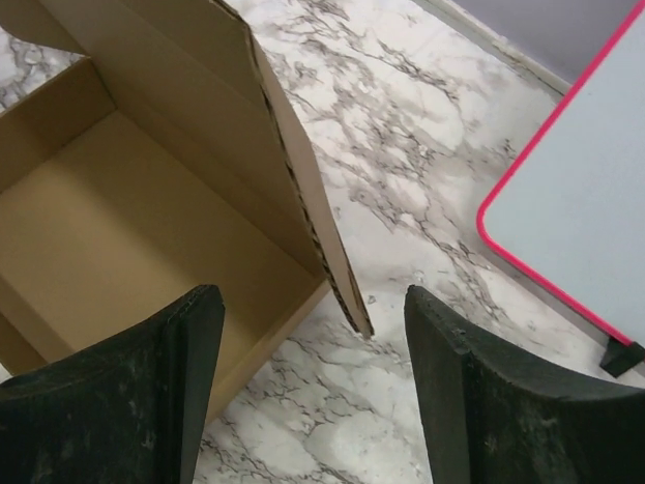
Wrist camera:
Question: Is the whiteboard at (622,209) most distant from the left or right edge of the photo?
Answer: left

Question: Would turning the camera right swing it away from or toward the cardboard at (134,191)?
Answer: away from

